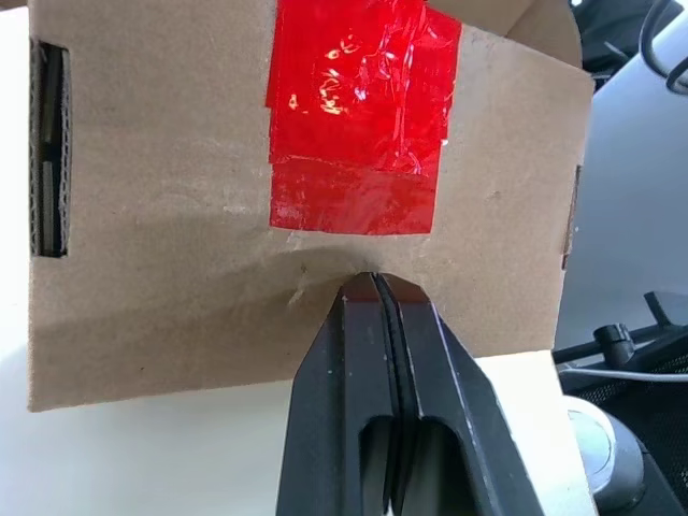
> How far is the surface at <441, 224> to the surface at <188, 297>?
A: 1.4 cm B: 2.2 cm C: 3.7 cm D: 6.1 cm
D
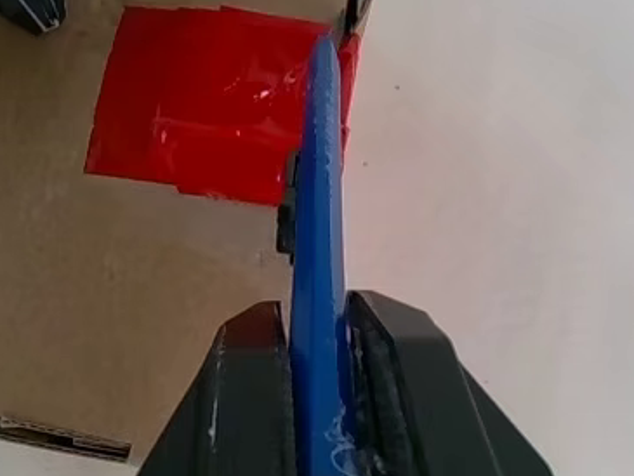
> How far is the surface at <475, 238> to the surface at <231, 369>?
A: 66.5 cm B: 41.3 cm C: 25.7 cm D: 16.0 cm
D
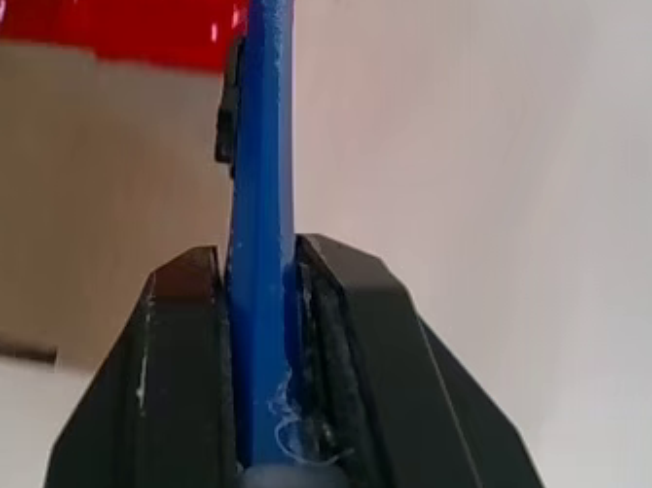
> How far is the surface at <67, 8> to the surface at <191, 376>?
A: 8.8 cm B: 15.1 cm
A
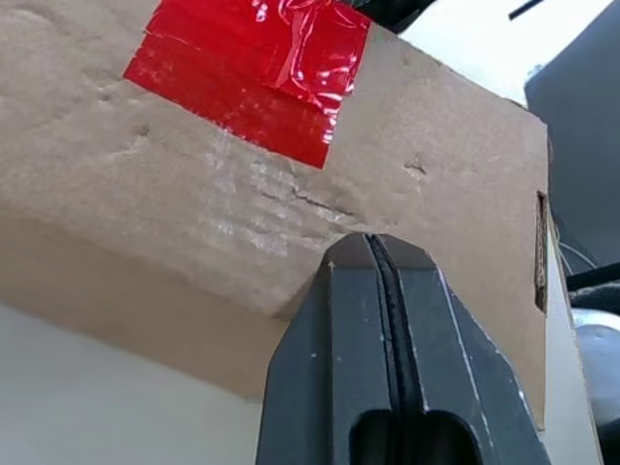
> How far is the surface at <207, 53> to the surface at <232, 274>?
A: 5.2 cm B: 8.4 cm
A
